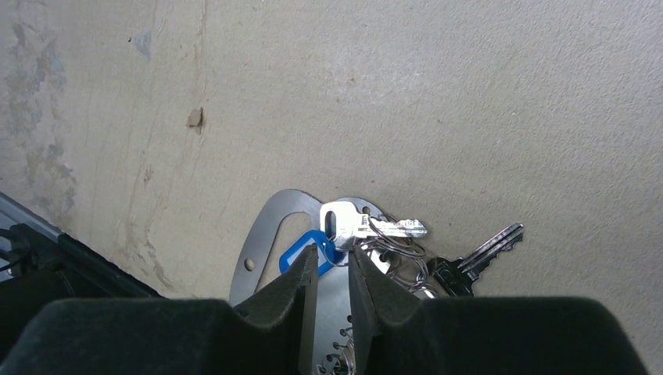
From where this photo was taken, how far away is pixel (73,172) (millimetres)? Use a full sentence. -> From the lens, pixel (73,172) is about 284 mm away.
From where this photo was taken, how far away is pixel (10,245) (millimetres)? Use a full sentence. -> From the lens, pixel (10,245) is about 342 mm away.
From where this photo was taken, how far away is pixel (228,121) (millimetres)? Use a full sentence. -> From the lens, pixel (228,121) is about 196 mm away.
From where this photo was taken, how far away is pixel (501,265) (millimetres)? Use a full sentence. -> From the lens, pixel (501,265) is about 144 mm away.
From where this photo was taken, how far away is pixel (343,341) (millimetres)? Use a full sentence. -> From the lens, pixel (343,341) is about 190 mm away.
